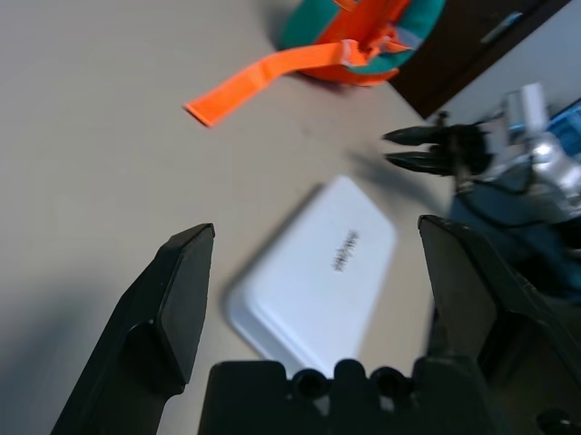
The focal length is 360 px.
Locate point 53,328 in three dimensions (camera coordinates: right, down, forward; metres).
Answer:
(-0.109, 0.050, 0.162)

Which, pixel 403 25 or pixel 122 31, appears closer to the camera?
pixel 122 31

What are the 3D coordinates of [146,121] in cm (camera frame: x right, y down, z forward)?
(-10.7, -7.3, 26.5)

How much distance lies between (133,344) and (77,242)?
140 millimetres

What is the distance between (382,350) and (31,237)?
0.842ft

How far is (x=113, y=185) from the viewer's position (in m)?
0.220

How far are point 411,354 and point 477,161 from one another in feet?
0.813

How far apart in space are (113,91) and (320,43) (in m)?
0.310

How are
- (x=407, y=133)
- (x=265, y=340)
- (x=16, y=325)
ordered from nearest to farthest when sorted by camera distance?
(x=16, y=325) → (x=265, y=340) → (x=407, y=133)

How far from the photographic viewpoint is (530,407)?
71mm

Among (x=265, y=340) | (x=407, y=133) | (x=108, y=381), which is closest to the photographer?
(x=108, y=381)

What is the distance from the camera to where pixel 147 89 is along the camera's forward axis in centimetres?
28.4

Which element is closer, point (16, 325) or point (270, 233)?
point (16, 325)

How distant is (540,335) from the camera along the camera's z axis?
70 millimetres

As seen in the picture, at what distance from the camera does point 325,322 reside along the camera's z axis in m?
0.244

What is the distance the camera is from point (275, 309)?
224 millimetres

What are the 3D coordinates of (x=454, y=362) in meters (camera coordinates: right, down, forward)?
(0.030, 0.026, 0.065)

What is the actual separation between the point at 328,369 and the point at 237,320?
2.54 inches

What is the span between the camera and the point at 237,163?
308 millimetres

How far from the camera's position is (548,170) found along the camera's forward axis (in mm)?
426

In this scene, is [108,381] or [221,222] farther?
[221,222]

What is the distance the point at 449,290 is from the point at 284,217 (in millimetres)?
216

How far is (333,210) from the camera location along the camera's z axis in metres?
0.323
